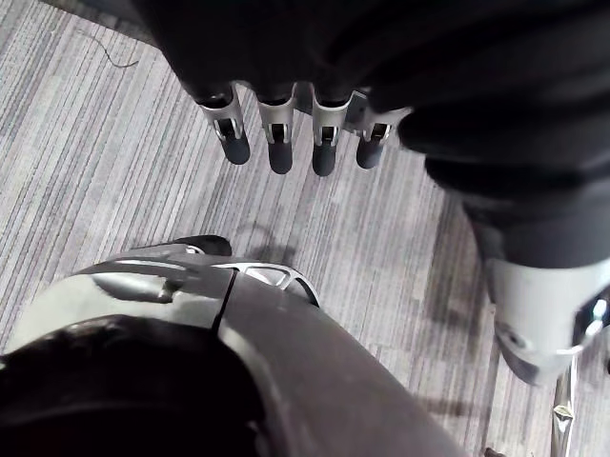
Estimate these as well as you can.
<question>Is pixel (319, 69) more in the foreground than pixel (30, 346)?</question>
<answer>yep</answer>
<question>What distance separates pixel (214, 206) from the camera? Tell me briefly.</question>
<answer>Approximately 54.2 cm.</answer>
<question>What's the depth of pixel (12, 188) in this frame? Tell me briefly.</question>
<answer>46.7 cm or so.</answer>
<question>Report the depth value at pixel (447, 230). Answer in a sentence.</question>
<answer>I'd say 65.8 cm.</answer>
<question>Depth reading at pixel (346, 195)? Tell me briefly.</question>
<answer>60.5 cm.</answer>
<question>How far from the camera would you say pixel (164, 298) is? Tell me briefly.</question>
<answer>Around 12.2 cm.</answer>
